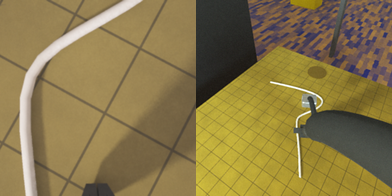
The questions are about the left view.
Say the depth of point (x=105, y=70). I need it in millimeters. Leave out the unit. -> 112
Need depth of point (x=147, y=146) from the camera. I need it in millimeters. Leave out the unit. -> 111
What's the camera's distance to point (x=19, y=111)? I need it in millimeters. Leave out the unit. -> 107
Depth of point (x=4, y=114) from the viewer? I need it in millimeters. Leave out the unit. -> 106
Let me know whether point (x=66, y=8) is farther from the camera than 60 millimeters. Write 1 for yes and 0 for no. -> 1
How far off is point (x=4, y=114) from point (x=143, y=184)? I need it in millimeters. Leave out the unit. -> 83
